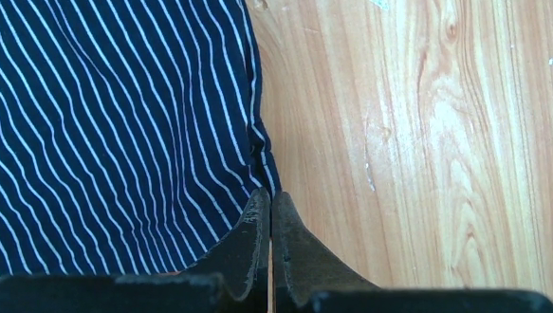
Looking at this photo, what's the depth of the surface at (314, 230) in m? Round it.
0.19
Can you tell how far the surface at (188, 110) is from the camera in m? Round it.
0.17
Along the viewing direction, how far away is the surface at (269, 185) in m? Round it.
0.18
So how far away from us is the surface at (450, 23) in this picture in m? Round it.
0.16
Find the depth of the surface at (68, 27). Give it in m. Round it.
0.17
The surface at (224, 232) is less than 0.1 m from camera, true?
Nope
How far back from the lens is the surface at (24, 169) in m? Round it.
0.18
